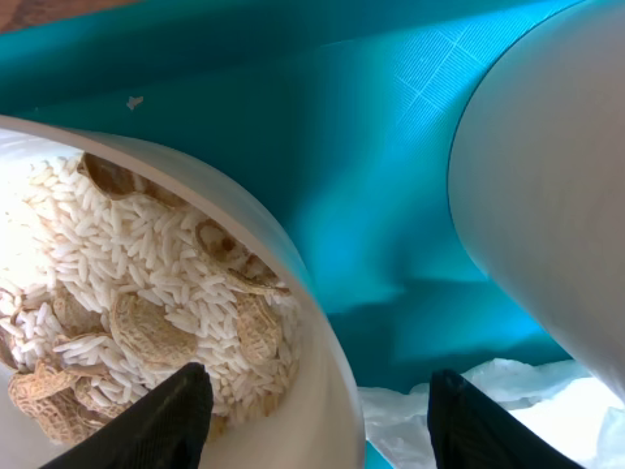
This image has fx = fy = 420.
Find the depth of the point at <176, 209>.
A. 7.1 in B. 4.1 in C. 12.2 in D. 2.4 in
B.
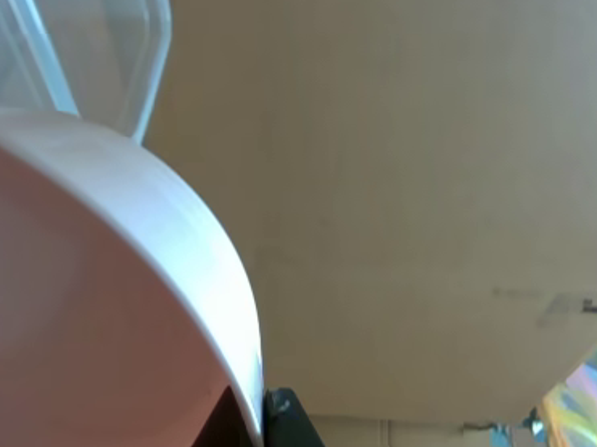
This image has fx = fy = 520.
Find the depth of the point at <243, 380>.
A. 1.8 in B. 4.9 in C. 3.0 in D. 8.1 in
C.
